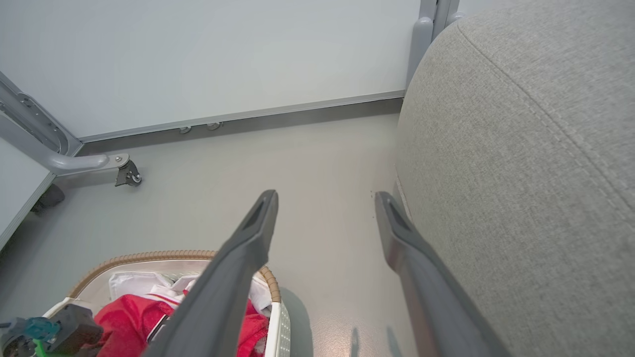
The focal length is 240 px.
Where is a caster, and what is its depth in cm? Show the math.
Location: (124, 174)
Edge pixels: (128, 160), (128, 184)
Size in pixels = 184 − 160 = 24 px
True size ≈ 6.0 cm
Depth = focal length × true size / size in pixels = 240 × 6.0 / 24 = 60.0 cm
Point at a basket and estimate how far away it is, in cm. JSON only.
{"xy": [148, 256], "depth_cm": 32.0}
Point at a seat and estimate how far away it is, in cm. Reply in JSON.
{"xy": [521, 148], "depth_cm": 15.1}
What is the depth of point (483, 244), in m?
0.17
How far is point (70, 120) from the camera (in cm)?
62.2
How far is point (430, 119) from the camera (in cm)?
24.4
